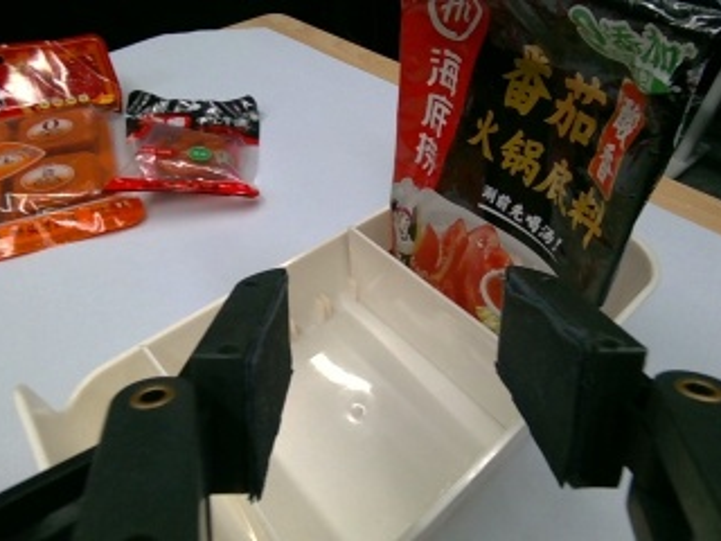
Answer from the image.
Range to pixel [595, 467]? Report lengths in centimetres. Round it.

7 cm

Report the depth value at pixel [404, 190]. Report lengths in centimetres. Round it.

26 cm

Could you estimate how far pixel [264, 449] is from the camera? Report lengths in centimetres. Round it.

8 cm

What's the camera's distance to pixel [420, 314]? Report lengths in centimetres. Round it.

26 cm

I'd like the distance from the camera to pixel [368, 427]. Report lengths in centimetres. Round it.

25 cm

